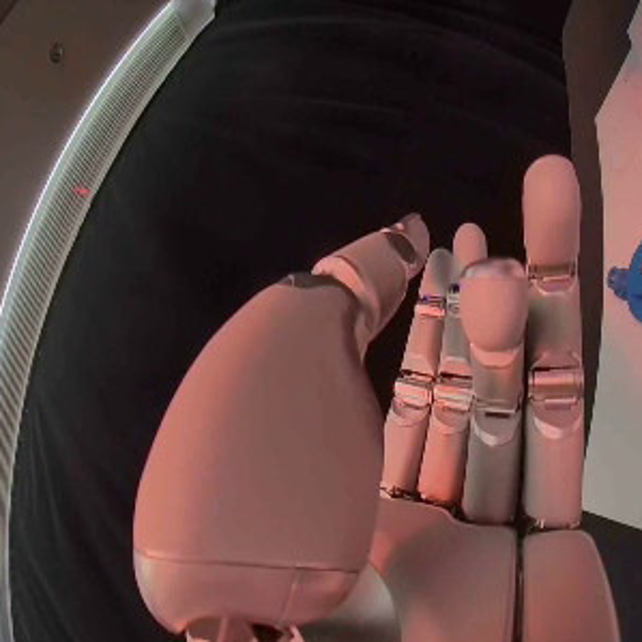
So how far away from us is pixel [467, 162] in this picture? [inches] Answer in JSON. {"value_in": 23.0}
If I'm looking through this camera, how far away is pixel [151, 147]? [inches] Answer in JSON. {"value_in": 44.9}
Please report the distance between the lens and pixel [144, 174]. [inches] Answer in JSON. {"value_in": 42.6}
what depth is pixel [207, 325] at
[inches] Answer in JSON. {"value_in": 28.5}
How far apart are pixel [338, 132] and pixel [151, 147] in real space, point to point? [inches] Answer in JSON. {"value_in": 37.3}
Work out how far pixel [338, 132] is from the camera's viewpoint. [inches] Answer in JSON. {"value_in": 29.1}
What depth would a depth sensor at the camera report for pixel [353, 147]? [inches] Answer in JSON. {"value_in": 27.8}
